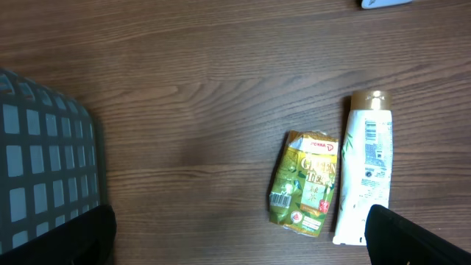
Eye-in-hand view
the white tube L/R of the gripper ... right
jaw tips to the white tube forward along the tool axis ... 19.5 centimeters
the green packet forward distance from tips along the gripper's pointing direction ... 17.3 centimeters
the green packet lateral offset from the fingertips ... 8.5 centimeters right
